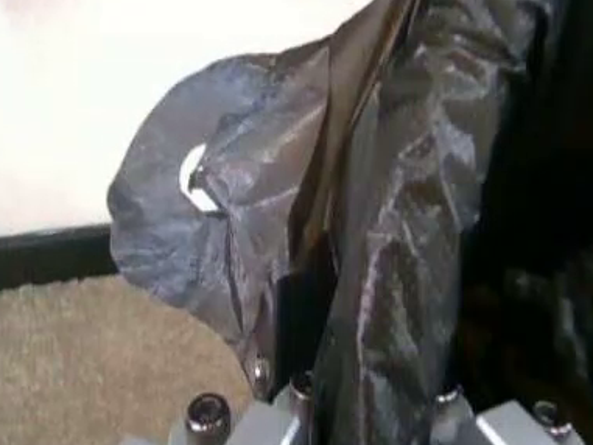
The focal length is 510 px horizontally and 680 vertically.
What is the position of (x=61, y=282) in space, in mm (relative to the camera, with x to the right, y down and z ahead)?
(-240, 46, 512)

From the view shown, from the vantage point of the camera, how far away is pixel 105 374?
1.557 ft

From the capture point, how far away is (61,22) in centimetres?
37.9

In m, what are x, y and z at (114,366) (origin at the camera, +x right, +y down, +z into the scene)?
(-0.176, 0.104, 0.481)

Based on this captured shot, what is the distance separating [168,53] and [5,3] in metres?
0.117

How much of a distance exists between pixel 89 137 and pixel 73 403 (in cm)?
18.1

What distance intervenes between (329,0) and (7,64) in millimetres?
258

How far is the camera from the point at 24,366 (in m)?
0.460

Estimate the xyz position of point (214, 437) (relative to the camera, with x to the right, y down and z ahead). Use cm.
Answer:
(-1.5, 2.9, 9.0)

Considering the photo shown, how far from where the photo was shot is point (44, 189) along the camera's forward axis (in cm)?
45.4

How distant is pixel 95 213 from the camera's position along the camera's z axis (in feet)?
1.606

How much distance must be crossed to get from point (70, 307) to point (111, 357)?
0.060 metres

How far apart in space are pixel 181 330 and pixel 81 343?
0.096m

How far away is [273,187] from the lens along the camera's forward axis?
0.131 metres

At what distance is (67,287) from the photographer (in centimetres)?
51.2

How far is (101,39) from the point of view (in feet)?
1.301

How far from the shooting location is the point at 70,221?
0.485m

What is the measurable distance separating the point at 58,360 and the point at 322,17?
13.40 inches
